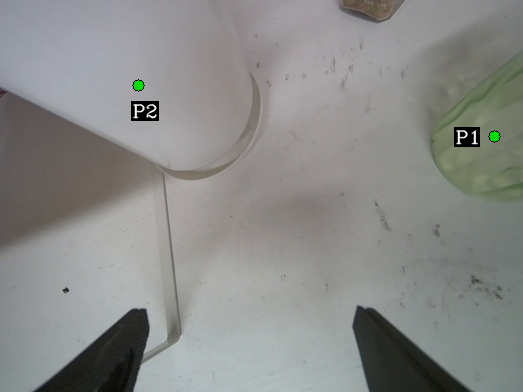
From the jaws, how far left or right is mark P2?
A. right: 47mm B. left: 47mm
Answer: B
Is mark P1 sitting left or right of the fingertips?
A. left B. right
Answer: B
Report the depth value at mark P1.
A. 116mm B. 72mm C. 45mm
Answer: A
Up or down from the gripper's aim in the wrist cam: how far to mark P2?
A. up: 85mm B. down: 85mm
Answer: A
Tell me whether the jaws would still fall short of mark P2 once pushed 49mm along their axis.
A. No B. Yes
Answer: A
